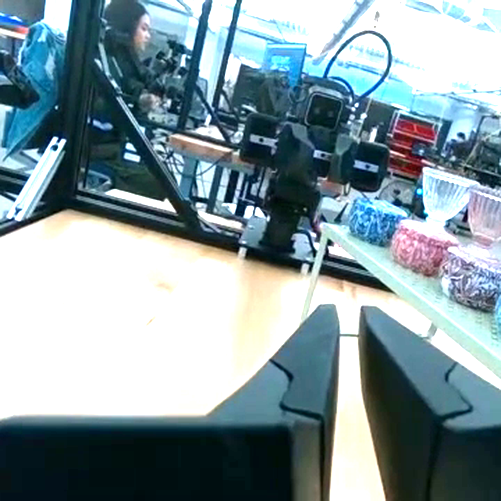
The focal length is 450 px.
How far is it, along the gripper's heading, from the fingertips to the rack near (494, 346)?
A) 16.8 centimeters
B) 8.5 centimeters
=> A
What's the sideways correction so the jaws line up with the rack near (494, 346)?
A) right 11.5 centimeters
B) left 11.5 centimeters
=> A
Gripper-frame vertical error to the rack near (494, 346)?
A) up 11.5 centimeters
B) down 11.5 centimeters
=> B
